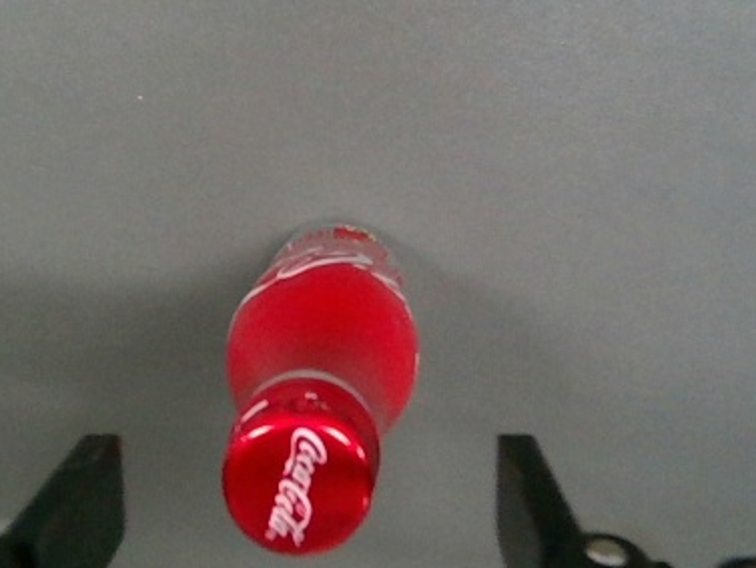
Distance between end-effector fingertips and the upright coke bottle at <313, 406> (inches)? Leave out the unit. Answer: 0.5
